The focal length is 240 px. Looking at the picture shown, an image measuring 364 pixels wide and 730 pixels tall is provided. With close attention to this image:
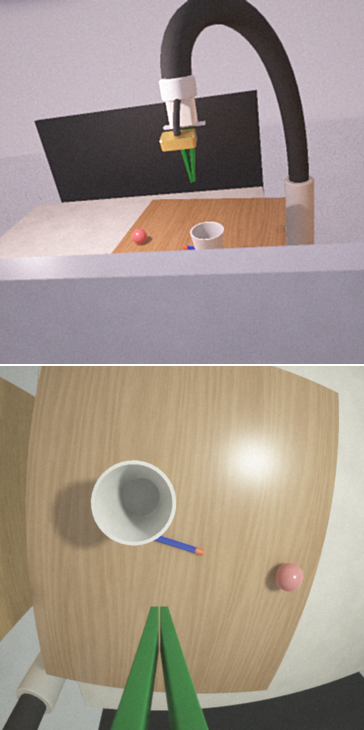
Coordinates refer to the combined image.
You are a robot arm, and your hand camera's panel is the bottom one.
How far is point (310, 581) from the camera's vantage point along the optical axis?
0.338 meters

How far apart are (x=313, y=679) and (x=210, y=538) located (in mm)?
412

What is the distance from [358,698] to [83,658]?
79.4 cm

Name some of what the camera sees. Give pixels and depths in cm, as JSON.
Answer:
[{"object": "cup", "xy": [133, 502], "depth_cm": 27.9}, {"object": "ball", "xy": [289, 577], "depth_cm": 29.1}, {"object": "pencil", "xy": [181, 545], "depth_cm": 29.5}]

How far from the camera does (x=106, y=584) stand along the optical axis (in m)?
0.310

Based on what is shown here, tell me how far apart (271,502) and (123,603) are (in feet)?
0.802

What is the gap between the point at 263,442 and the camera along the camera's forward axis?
27.5cm

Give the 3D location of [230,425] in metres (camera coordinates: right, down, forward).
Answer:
(0.063, -0.153, 0.266)

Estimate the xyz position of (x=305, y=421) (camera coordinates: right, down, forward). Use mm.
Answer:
(176, -175, 270)

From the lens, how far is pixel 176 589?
320 millimetres

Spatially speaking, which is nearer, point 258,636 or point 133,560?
point 133,560

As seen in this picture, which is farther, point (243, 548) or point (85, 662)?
point (85, 662)

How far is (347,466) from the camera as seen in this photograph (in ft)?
0.966

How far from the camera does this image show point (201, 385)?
0.248 meters

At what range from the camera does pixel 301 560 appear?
326 millimetres

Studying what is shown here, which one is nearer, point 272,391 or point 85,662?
point 272,391

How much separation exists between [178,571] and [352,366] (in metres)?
0.456

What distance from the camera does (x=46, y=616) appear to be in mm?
317
